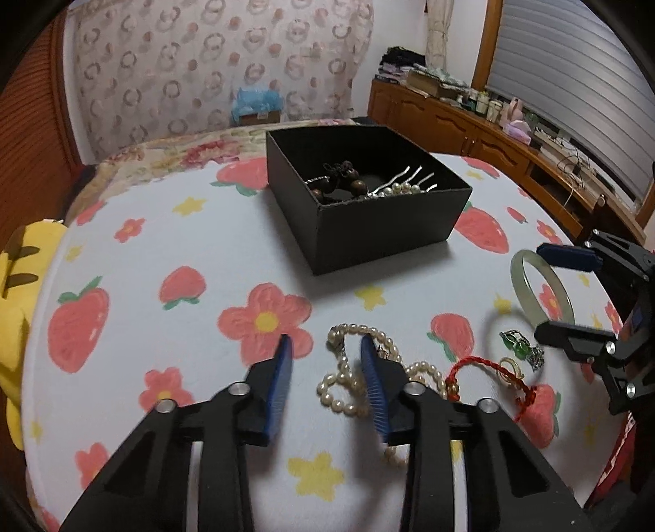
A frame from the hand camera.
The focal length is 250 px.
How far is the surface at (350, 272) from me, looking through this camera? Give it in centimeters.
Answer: Around 17.3 centimeters.
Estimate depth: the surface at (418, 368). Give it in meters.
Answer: Around 0.130 meters.
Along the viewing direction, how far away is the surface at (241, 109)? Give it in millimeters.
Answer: Looks like 1487 millimeters.
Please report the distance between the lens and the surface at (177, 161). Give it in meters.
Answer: The depth is 0.847 meters.
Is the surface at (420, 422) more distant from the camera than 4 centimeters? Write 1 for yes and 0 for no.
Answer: 1
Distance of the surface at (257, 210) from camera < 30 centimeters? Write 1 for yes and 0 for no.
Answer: 1
